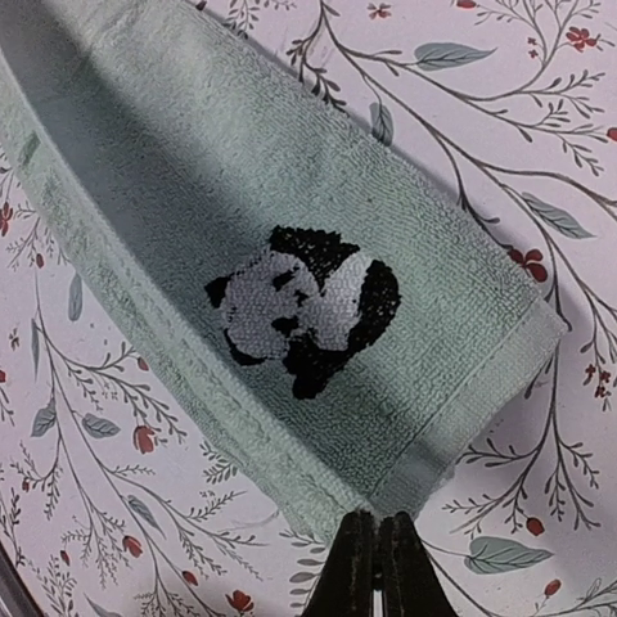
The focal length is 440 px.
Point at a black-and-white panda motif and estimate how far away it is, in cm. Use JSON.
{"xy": [311, 301], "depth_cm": 14.4}
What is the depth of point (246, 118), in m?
0.15
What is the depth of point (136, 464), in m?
0.16
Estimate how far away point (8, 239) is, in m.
0.18
